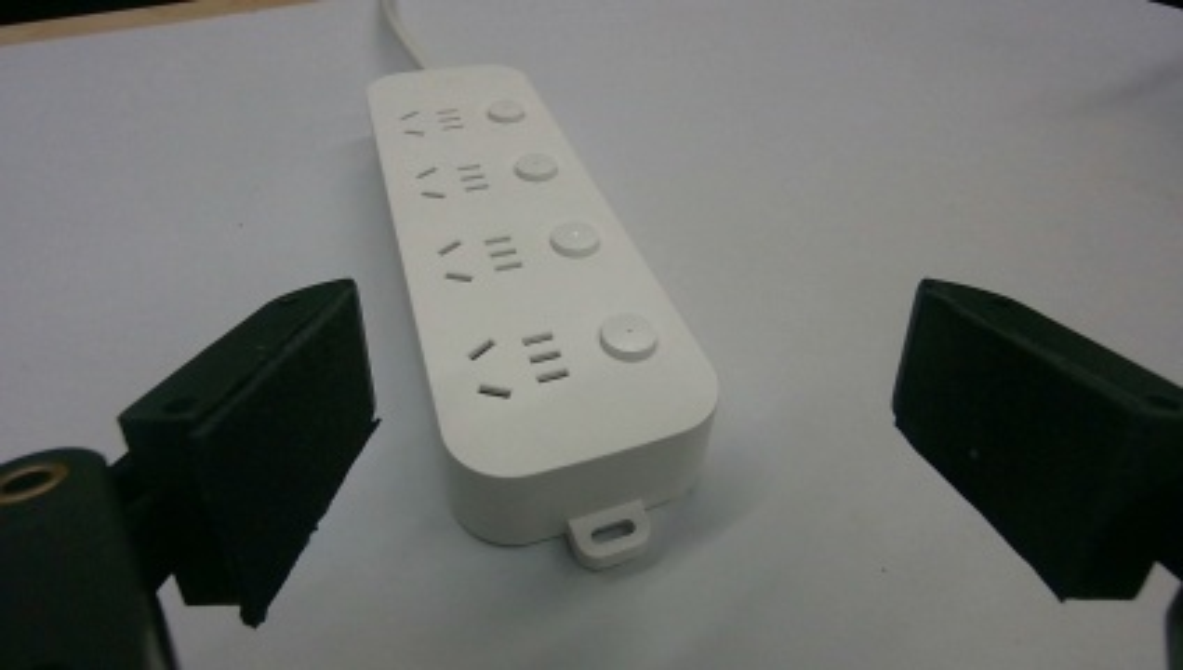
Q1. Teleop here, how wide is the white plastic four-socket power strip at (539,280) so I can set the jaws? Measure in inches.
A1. 2.7 inches

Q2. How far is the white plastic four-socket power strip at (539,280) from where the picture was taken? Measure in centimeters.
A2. 17.5 centimeters

